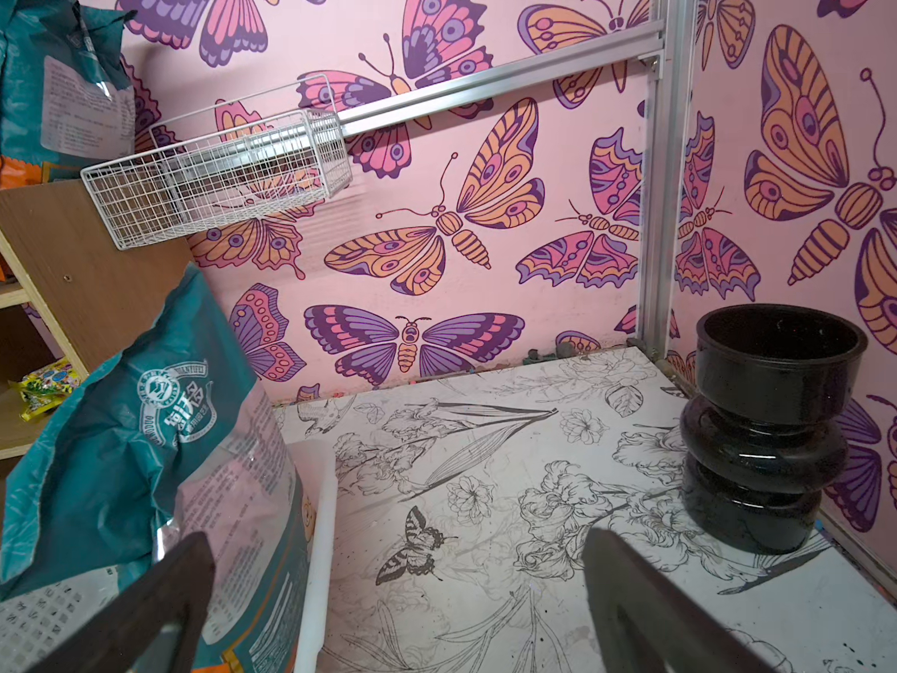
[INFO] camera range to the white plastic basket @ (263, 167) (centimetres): 57.0
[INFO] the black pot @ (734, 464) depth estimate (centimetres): 30.7
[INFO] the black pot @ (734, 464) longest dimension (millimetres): 195
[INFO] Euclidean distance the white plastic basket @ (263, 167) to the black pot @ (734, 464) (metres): 0.632
